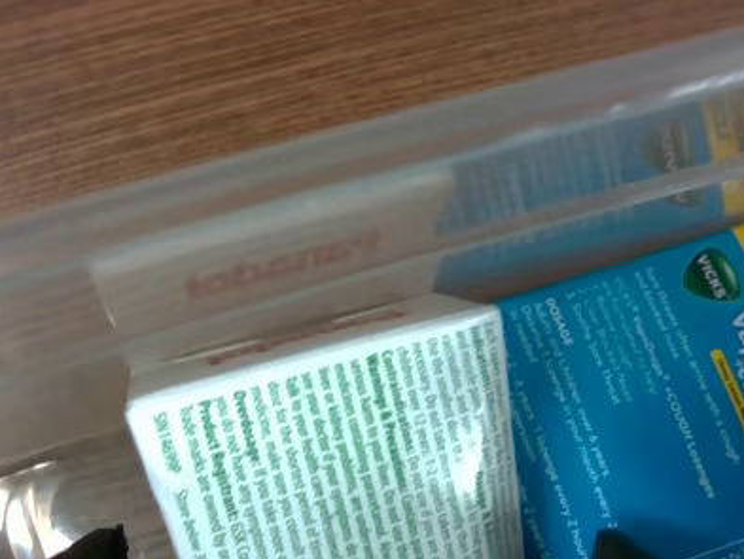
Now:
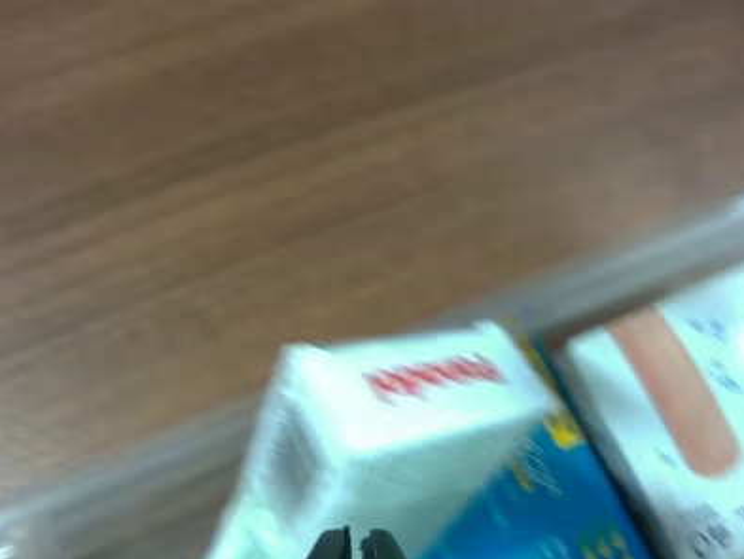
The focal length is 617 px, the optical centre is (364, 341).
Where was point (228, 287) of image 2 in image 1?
[289, 95]
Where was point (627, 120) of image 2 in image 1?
out of view
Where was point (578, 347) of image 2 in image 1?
out of view
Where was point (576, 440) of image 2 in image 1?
out of view
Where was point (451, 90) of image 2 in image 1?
out of view
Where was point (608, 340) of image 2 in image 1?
out of view
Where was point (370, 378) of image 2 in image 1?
moved
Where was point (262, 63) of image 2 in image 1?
out of view
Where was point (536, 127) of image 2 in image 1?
out of view
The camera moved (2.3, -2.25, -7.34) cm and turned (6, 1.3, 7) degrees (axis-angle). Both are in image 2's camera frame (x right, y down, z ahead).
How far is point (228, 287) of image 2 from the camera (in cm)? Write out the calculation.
Same point in image 1: (289, 95)
Lens distortion: small
With the camera's turn undone = (289, 95) rotated by (-6, -1.3, -7) degrees = (253, 178)
Parallax in y = 178 - 287 = -109 px
Pixels from centre = 178 - 341 = -163 px
Depth = (focal length * move down - pixels from centre * move ahead) / parallax = (617 * (-2.25) - (-163) * (-7.34)) / (-109) = (-1388.25 - 1196.42) / (-109) = -2584.67 / (-109) = 23.7 cm
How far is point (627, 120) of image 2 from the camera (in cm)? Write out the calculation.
Same point in image 1: out of view, so can't triangulate
Depth: about 26.4 cm
